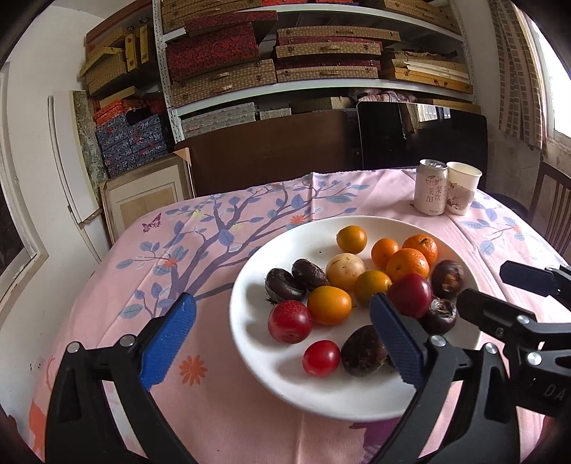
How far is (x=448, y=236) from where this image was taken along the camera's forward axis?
0.270 metres

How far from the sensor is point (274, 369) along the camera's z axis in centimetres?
14.7

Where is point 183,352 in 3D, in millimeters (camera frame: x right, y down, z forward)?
(-102, 121, 187)

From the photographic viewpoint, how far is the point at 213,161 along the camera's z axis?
3.370ft

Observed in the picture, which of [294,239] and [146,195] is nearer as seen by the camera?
[294,239]

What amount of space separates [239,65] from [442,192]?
3.304 ft

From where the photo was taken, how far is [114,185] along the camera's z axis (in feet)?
3.225

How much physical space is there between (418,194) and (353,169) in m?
0.778

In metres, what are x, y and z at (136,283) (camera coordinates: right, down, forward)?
(-0.231, 0.077, 0.286)

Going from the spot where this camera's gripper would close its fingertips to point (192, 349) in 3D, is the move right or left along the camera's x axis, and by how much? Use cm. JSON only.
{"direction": "left", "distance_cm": 9.2}

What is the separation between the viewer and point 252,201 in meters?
0.452

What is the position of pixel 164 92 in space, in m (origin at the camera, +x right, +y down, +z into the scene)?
(-0.609, -0.735, 0.834)

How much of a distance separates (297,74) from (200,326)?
1093 mm

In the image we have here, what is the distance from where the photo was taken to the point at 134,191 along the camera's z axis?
1004 millimetres

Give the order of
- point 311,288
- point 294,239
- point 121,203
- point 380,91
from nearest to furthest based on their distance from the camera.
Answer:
point 311,288, point 294,239, point 380,91, point 121,203

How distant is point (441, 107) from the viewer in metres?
0.828

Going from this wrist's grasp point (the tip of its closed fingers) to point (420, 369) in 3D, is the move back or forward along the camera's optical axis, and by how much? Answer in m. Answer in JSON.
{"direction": "back", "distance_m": 0.075}

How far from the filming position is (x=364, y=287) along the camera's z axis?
0.613 ft

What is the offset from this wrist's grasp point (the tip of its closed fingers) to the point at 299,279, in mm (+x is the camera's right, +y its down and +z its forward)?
(16, 8, 78)

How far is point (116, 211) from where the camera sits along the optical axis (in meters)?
1.021

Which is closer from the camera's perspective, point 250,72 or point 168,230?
point 168,230

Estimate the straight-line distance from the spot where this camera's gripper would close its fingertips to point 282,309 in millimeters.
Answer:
47

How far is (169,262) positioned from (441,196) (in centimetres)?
47.5

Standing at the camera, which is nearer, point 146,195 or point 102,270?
point 102,270

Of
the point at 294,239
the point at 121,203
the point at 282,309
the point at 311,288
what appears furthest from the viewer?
the point at 121,203

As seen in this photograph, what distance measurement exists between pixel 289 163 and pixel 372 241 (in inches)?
33.45

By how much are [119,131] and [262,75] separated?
918 mm
